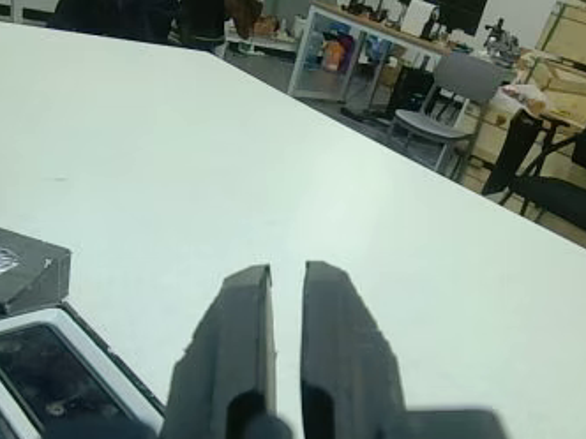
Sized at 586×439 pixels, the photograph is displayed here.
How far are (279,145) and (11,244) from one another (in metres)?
0.369

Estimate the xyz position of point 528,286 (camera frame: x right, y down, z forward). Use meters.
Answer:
(0.189, 0.054, 0.420)

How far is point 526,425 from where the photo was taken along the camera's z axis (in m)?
0.257

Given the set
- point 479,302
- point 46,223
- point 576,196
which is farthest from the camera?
point 576,196

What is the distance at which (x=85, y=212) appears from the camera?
1.079ft

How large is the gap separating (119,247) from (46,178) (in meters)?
0.091

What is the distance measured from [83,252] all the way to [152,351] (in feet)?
0.287

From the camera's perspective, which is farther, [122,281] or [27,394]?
[122,281]

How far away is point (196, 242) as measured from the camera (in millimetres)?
334

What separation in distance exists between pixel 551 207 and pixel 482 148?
1.820 feet

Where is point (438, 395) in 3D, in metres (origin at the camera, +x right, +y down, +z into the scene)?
(0.075, 0.090, 0.259)

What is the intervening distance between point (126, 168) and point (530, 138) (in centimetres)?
196.6

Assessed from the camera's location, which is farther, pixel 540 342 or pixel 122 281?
pixel 540 342

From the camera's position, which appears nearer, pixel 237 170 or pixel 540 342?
pixel 540 342

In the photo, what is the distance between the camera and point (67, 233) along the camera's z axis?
0.300 m

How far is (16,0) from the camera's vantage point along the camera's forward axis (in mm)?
2265

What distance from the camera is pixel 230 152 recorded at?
509 mm

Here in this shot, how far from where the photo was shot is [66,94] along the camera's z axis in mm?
527

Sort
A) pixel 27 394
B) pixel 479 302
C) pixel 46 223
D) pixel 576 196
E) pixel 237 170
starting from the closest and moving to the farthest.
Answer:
pixel 27 394 < pixel 46 223 < pixel 479 302 < pixel 237 170 < pixel 576 196

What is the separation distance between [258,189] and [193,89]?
28.5 centimetres

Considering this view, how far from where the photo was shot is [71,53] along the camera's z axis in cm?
66.5

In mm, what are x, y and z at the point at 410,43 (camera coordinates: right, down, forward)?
(625, -927, 2977)

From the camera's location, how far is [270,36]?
408.2cm
